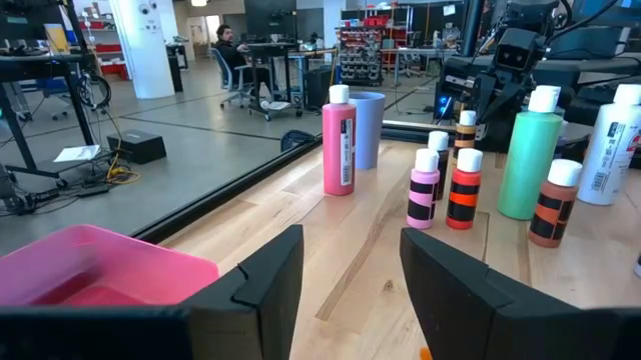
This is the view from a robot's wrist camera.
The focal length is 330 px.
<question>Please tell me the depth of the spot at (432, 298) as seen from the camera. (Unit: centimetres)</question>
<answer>About 8.3 centimetres.</answer>
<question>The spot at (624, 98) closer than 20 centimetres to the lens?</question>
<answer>No.</answer>
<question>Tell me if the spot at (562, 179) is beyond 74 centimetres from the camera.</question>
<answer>No.</answer>
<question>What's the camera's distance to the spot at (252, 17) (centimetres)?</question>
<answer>Somewhere near 367.5 centimetres.</answer>
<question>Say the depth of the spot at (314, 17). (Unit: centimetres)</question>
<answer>About 472.2 centimetres.</answer>
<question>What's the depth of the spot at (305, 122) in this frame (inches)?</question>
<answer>That's 133.3 inches.</answer>
